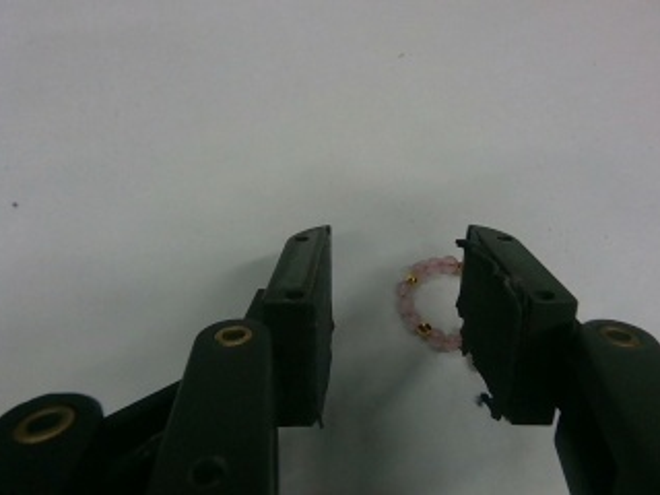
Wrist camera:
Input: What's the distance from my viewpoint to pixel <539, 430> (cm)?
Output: 10.5
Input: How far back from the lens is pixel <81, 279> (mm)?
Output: 127
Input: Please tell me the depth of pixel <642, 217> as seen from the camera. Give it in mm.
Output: 130
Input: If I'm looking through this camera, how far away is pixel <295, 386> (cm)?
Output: 7.6
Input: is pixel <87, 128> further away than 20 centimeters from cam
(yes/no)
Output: No.
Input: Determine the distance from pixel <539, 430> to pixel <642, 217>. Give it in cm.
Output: 7.4
